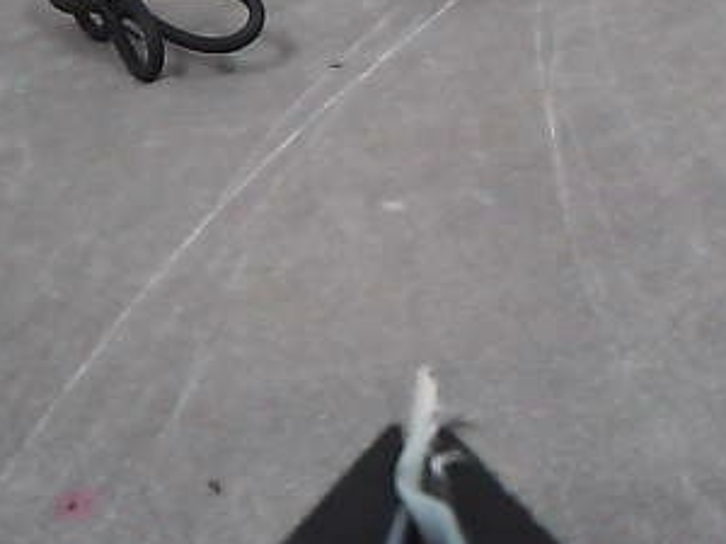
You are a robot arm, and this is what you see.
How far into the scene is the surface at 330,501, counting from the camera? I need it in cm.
It's roughly 10.6 centimetres from the lens.

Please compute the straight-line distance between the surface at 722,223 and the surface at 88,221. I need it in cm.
I get 22.5 centimetres.

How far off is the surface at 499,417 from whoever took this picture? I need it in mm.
It's roughly 298 millimetres from the lens.

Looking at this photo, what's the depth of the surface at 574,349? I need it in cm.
31.7 centimetres, roughly.

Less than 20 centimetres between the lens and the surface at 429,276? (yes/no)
No

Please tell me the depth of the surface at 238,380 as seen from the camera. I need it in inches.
About 12.7 inches from the camera.

